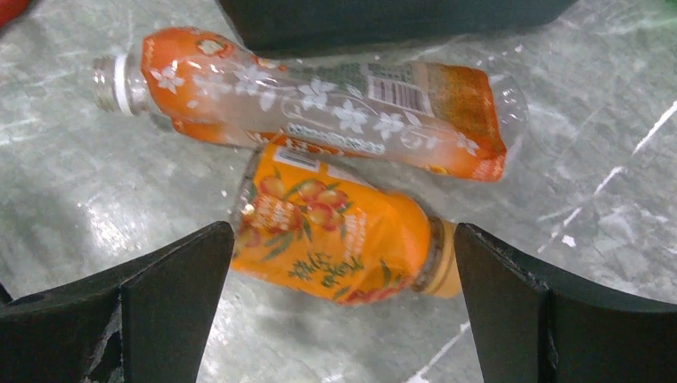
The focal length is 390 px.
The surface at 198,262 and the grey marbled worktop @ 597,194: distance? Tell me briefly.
Around 23.6 centimeters, point to point.
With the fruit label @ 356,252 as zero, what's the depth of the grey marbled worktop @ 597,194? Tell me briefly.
6.1 centimeters farther.
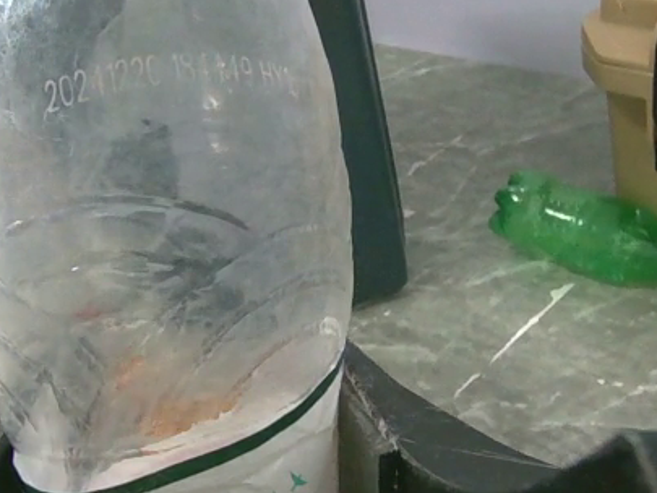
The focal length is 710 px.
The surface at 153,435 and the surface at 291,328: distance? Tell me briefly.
Around 2.1 centimeters, point to point.
